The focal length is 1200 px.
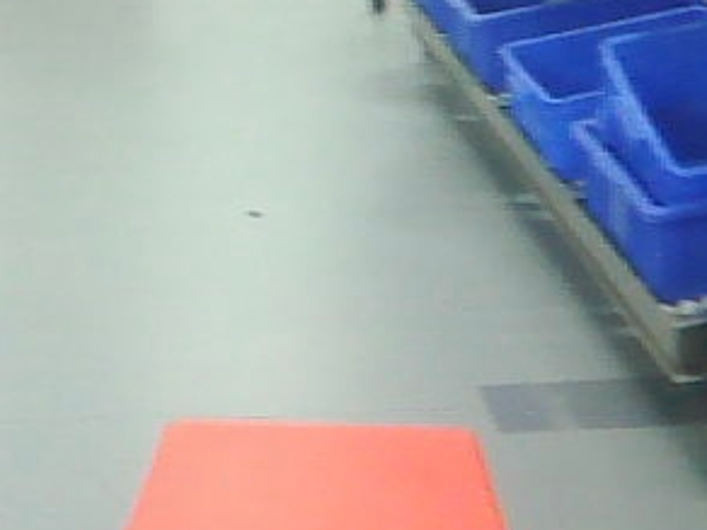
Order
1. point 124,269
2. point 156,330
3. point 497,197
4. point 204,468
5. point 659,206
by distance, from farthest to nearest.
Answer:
point 497,197 → point 124,269 → point 156,330 → point 659,206 → point 204,468

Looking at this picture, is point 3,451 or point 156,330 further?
point 156,330

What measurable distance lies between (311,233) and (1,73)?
48.32 inches

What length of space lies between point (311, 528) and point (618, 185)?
5.579 ft

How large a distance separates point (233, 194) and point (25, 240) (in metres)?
0.44

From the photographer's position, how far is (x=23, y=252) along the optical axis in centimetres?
226.2

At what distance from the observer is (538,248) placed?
2.38 meters

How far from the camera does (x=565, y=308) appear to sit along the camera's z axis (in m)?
2.18

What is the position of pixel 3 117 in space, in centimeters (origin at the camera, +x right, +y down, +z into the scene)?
(-83.3, -35.1, 287.5)

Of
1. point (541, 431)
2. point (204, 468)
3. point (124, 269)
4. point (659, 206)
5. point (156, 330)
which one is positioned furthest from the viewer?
point (124, 269)

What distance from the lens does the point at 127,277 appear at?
217.7cm

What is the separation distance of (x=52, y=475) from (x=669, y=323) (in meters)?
0.90

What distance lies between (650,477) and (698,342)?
21.0cm

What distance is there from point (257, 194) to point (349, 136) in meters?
0.36

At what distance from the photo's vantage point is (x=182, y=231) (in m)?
2.34

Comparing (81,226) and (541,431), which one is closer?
(541,431)

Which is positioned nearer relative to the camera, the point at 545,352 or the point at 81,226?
the point at 545,352

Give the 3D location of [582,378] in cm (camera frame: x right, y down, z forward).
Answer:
(37.6, 18.8, 198.7)

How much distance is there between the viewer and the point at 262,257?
224.9cm

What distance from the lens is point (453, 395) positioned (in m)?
1.91

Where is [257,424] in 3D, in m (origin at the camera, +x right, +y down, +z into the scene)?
(-0.010, 0.017, 0.129)

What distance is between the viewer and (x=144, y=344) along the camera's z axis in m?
1.98

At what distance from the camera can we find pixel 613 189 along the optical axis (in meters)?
1.81
